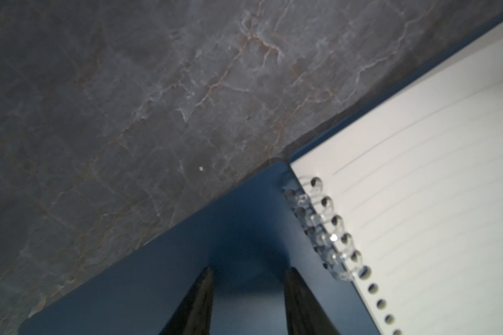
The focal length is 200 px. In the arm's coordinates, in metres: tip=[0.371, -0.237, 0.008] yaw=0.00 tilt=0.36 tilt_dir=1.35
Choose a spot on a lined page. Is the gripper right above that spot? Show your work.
Lined page: at (428, 172)
Where the gripper would land: (250, 270)
Gap right in the image ≈ 0.085 m
Gap up in the image ≈ 0.045 m
Image right, in the arm's axes = (cos(yaw), sin(yaw)) = (cos(0.00), sin(0.00)) = (1.000, 0.000)
Image up, in the arm's axes = (-sin(yaw), cos(yaw)) = (0.000, 1.000)
Move = gap right · image right + gap up · image up = 0.085 · (1.000, 0.000) + 0.045 · (0.000, 1.000) = (0.085, 0.045) m
Goal = tip + move = (0.371, -0.237) + (0.085, 0.045) = (0.456, -0.192) m
Length of the move = √(0.085² + 0.045²) = 0.096 m
Lined up (within 0.02 m)? 0.096 ≥ 0.02, so no
